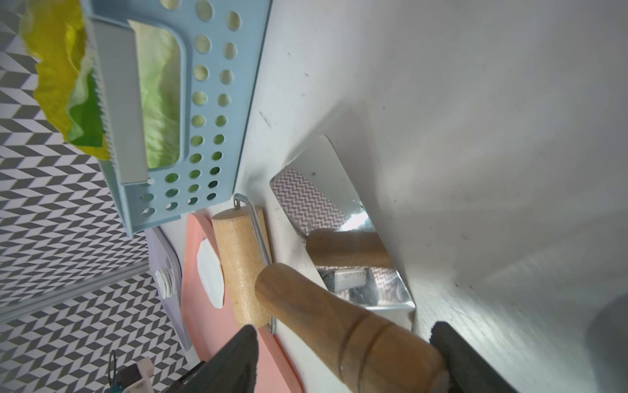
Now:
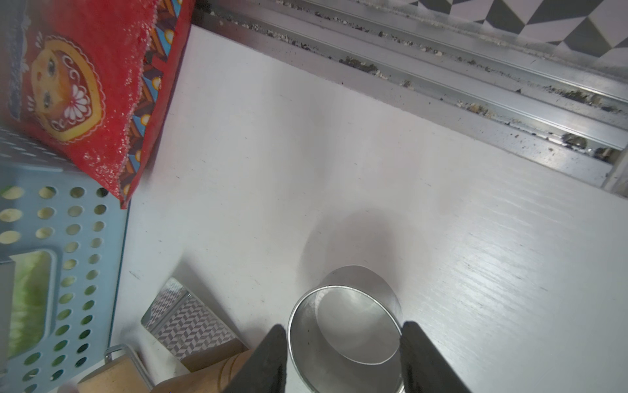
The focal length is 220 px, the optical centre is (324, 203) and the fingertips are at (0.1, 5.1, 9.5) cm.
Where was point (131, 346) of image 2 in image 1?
[253, 200]
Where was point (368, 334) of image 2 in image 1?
out of view
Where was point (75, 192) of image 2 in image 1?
out of view
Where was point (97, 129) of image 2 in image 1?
out of view
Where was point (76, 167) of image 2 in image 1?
out of view
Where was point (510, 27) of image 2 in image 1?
out of view
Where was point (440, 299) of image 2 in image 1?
out of view
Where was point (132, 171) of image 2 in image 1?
out of view
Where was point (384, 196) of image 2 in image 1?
out of view
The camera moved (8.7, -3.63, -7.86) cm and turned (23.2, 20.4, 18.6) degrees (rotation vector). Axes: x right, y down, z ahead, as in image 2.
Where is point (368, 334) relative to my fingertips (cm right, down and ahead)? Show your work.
Same point in image 1: out of view, so can't triangulate
Depth ≈ 14.3 cm
Right of the camera ≈ 2.8 cm
Down from the camera ≈ 7.9 cm
From the fingertips = (right, down, depth) − fingertips = (2.8, 7.9, 14.3) − (0.1, 5.1, 9.5) = (2.7, 2.8, 4.8) cm
If I closed now, would that point be between the fingertips? no
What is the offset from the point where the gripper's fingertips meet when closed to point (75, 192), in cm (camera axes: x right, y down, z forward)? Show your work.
Same point in image 1: out of view, so can't triangulate
Depth ≈ 17.5 cm
Right of the camera = (x − centre x) × depth ÷ focal length = (75 − 324) × 17.5 ÷ 220 = -19.8 cm
Down from the camera = (y − centre y) × depth ÷ focal length = (192 − 203) × 17.5 ÷ 220 = -0.9 cm
From the fingertips = (right, down, depth) − fingertips = (-19.8, -0.9, 17.5) − (0.1, 5.1, 9.5) = (-19.9, -6.0, 8.0) cm
If I closed now, would that point be between the fingertips? no
